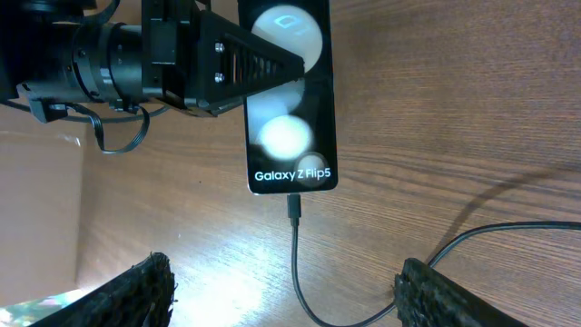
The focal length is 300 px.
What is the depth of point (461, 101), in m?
0.237
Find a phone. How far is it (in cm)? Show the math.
Pixel: (289, 113)
Edge pixels: (248, 97), (333, 93)
Size in the image = √((333 - 248)² + (97 - 93)²) = 85 px
Actual size ≈ 6.6 cm
Depth = focal length × actual size / size in the image = 300 × 6.6 / 85 = 23.3 cm
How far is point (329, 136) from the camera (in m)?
0.230
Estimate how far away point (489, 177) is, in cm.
22.3
